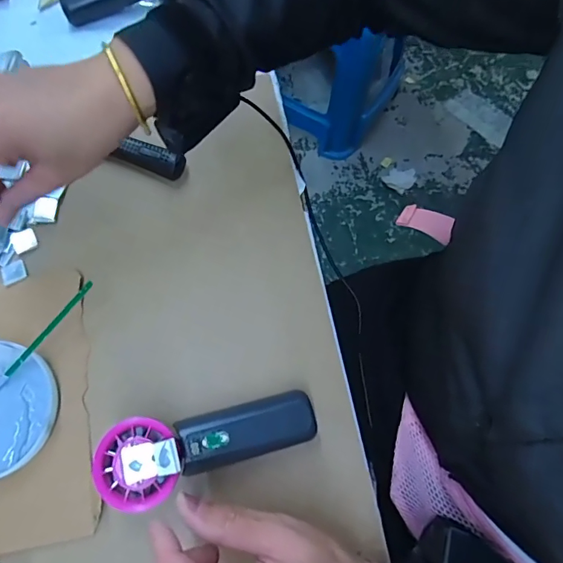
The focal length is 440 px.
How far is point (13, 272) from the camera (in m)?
0.383
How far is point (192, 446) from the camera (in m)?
0.292
